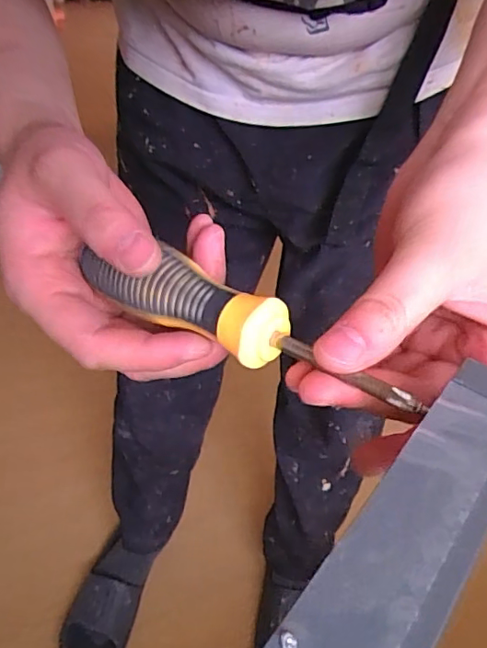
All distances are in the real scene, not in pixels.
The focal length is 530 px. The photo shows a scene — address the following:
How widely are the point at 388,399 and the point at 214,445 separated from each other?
3.215 feet

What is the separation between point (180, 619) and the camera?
0.88 m

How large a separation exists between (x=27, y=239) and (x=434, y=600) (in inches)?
7.56

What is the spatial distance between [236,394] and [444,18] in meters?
0.89

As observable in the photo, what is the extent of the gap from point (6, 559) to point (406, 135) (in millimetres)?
1261

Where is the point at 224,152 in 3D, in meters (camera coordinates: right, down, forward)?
(-0.019, -0.173, 0.530)

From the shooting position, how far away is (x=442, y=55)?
0.44 meters

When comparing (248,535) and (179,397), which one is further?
(248,535)

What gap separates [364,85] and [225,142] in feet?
0.47

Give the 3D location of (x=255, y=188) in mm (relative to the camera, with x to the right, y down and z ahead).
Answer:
(12, -136, 530)

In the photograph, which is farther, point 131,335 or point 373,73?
point 373,73

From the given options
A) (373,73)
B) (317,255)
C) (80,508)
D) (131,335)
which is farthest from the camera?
(80,508)

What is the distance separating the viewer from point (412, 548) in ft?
0.39

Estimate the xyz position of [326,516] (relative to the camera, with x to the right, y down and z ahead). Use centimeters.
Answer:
(13.0, 30.3, 82.5)

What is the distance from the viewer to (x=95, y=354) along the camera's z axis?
0.20 m

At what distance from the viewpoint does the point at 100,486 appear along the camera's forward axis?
1689 millimetres

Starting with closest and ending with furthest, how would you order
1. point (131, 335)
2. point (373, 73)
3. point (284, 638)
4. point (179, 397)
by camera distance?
point (284, 638) < point (131, 335) < point (373, 73) < point (179, 397)

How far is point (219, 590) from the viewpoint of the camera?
92.7 cm

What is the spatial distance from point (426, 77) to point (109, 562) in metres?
0.85

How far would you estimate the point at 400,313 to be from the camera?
0.572 feet

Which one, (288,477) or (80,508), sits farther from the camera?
(80,508)

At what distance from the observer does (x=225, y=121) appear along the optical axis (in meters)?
0.51

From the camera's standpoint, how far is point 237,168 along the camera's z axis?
0.53 metres
